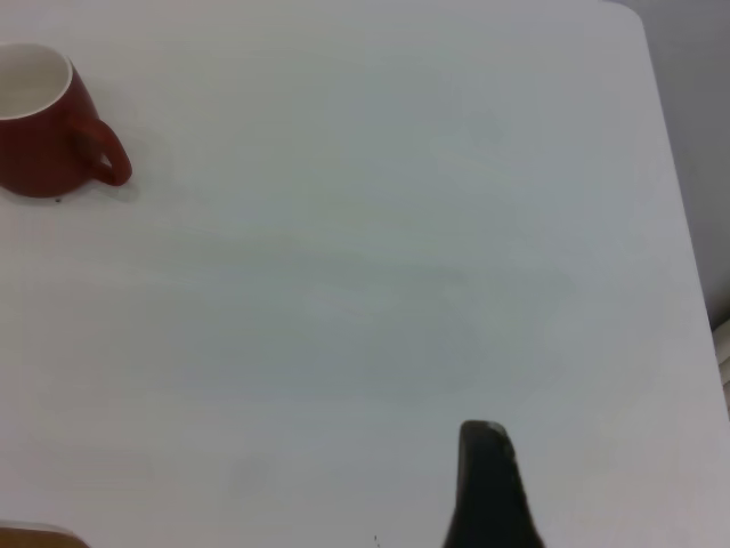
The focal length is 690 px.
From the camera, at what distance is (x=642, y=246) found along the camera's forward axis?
0.57 m

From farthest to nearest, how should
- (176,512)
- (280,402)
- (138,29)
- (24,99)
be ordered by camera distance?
(138,29) > (24,99) > (280,402) > (176,512)

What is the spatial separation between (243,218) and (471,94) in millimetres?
248

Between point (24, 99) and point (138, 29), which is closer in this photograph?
point (24, 99)

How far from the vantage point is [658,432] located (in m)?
0.49

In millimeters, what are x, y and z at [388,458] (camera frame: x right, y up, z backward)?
(20, -120, -466)

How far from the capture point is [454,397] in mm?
492

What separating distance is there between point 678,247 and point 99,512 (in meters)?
0.47

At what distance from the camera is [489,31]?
0.69m

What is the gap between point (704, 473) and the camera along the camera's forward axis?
47.6 centimetres

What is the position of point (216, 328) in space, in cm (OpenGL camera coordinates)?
(-10.4, -3.5, -50.6)

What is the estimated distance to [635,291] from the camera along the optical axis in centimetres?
54.7

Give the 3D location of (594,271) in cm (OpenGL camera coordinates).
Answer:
(18.7, 0.7, -55.4)

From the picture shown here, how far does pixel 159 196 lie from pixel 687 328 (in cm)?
42.5

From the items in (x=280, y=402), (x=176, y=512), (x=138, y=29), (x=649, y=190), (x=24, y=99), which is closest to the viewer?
(x=176, y=512)

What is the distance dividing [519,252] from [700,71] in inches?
13.26

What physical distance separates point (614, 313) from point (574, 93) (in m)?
0.23

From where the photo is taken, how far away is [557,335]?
0.52 metres

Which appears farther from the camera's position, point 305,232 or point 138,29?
point 138,29

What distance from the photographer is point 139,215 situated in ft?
1.81

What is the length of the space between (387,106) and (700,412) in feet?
1.17

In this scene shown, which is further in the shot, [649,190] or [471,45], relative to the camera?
[471,45]

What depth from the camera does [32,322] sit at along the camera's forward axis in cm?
49.8
